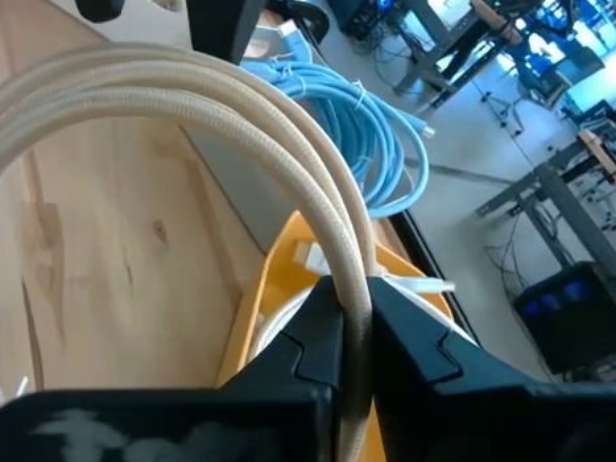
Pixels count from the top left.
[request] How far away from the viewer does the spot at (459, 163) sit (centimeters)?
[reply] Looks like 333.5 cm.
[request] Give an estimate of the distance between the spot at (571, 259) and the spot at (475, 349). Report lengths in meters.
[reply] 3.104 m
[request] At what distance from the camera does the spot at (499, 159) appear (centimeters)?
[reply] Maybe 400.8 cm.
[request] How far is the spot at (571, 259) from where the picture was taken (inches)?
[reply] That's 105.6 in.
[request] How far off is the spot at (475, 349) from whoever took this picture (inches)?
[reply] About 2.7 in.
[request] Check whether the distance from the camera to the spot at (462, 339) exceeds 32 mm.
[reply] Yes.
